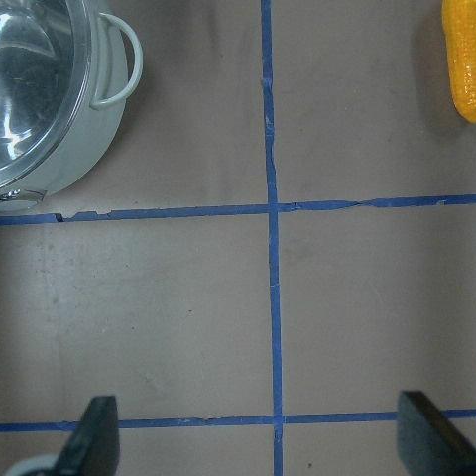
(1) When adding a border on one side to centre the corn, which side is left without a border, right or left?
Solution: Left.
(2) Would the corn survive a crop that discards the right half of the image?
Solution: No.
